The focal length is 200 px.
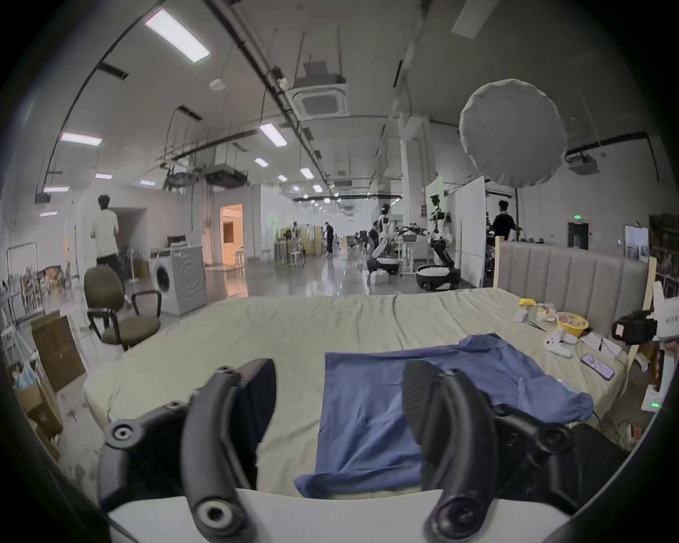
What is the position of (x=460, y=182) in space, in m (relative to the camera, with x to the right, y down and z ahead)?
(4.490, -3.334, 6.123)

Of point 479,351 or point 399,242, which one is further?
point 399,242

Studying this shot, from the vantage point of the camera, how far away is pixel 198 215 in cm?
625.0

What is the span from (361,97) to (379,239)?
14.872 ft

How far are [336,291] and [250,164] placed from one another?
6.686 meters

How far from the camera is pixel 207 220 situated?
659.8 centimetres

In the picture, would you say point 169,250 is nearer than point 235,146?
Yes

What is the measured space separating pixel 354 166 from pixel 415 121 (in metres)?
4.544

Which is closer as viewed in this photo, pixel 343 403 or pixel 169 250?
pixel 343 403

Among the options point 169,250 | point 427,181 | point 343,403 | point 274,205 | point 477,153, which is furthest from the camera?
point 274,205

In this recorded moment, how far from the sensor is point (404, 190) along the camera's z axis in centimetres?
605.3

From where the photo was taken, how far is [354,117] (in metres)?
5.607

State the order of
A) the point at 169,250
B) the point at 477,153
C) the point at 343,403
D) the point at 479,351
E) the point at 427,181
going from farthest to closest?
the point at 427,181, the point at 169,250, the point at 477,153, the point at 479,351, the point at 343,403

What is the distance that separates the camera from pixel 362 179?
7872 mm

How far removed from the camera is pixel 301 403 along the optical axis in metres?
0.403

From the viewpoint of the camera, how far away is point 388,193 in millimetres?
7394

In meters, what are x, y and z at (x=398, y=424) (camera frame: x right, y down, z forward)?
(0.116, 0.302, 0.317)

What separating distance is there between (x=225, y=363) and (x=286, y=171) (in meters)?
8.339

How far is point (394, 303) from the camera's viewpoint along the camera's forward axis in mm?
1081

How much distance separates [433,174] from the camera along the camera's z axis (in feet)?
18.475

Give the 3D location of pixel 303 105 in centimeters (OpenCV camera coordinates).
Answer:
(-64.5, -296.8, 274.8)

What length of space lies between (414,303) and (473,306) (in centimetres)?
34.2

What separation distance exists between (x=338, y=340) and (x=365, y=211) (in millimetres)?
7620
